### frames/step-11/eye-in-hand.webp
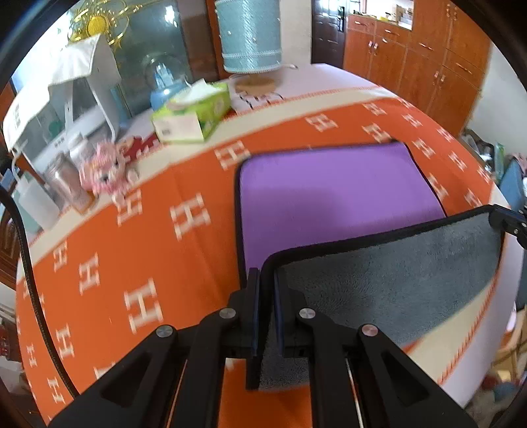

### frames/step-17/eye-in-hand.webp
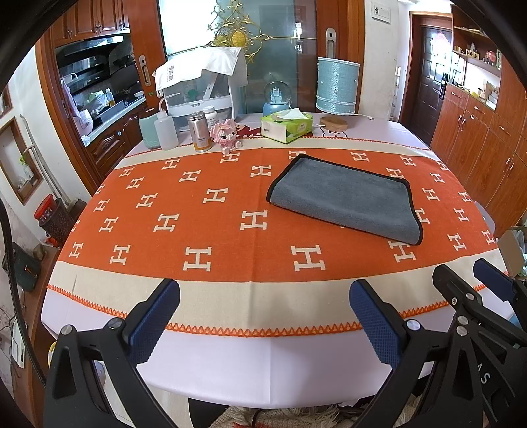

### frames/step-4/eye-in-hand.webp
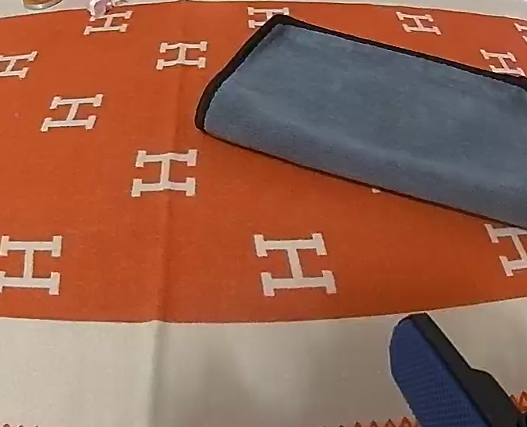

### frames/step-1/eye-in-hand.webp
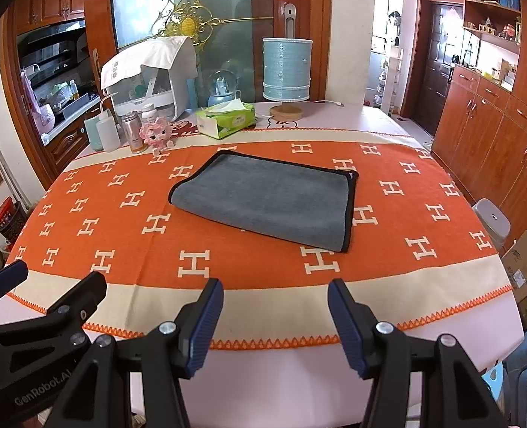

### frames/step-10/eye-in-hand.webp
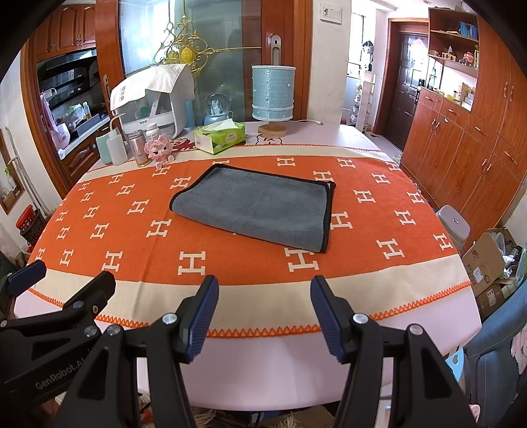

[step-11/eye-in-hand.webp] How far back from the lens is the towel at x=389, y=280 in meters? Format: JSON {"estimate_m": 0.127}
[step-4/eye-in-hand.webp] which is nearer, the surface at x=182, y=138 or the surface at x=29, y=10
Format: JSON {"estimate": "surface at x=182, y=138"}
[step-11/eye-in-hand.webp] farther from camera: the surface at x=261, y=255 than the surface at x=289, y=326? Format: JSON {"estimate": true}
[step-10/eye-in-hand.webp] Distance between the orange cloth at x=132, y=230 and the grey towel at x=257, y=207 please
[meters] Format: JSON {"estimate_m": 0.263}
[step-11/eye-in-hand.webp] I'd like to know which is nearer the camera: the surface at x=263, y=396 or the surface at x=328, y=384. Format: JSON {"estimate": "surface at x=328, y=384"}
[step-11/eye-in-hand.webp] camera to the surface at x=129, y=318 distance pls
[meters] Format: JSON {"estimate_m": 0.169}
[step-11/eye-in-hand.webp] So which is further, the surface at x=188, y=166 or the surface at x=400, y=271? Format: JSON {"estimate": "surface at x=188, y=166"}
